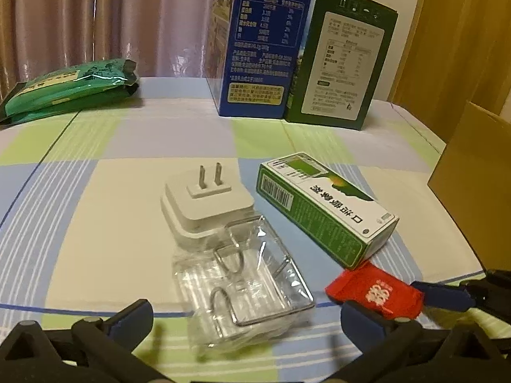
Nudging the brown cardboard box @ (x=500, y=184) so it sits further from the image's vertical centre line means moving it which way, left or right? Right.
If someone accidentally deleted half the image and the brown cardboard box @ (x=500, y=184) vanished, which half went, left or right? Right.
